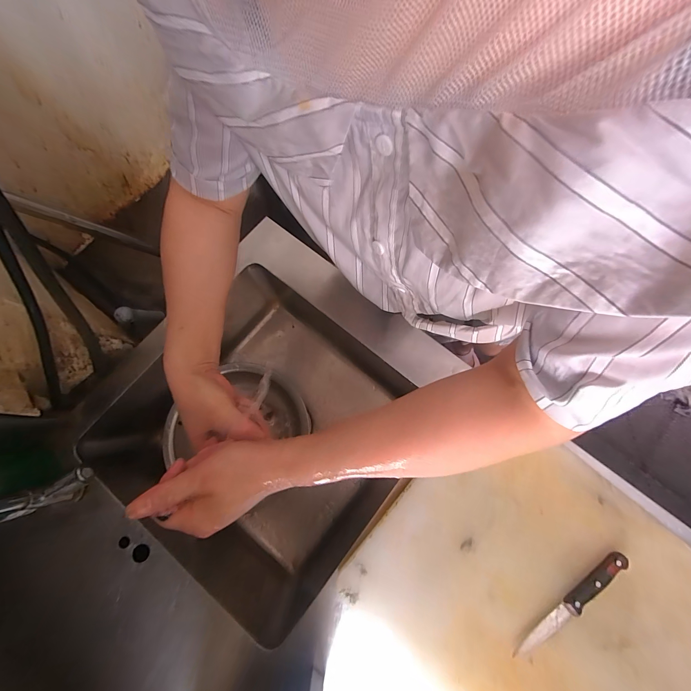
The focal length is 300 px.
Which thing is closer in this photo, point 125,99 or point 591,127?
point 591,127

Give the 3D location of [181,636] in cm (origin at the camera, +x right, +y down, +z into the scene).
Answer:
(-21.4, 37.9, 39.5)

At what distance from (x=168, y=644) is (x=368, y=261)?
21.21 inches

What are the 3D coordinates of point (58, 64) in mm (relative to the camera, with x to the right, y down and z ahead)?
(-410, -402, 434)

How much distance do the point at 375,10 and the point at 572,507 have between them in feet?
1.779

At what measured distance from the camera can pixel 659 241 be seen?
0.097 m

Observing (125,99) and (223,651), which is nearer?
(223,651)

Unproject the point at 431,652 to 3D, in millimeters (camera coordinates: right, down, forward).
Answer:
(105, 377, 373)

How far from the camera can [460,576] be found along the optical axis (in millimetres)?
386

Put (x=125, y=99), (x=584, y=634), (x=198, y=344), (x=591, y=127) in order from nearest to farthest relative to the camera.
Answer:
1. (x=591, y=127)
2. (x=198, y=344)
3. (x=584, y=634)
4. (x=125, y=99)

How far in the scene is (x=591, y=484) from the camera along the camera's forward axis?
0.420 meters

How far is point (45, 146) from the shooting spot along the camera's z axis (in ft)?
1.563

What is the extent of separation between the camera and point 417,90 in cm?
14.3

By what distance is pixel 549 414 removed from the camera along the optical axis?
20.1 centimetres

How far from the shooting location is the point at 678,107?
0.082m

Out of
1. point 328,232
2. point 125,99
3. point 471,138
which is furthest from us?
point 125,99

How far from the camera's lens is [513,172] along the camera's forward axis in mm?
113

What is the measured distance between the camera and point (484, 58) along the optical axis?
0.393 ft

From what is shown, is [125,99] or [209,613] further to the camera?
[125,99]

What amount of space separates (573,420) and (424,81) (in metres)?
0.208

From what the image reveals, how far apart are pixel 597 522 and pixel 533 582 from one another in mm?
119

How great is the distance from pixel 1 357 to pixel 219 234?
30.1 centimetres

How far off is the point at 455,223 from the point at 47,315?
481mm
